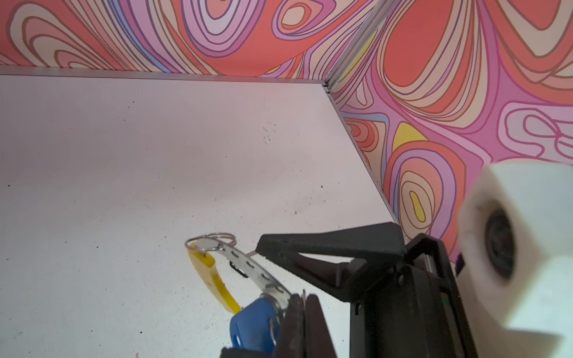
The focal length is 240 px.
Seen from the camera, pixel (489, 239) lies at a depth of 7.5 cm.
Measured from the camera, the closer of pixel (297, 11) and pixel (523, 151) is pixel (523, 151).
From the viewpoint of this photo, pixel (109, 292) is 38.4 cm away.
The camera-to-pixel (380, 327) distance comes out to 13.1 cm.
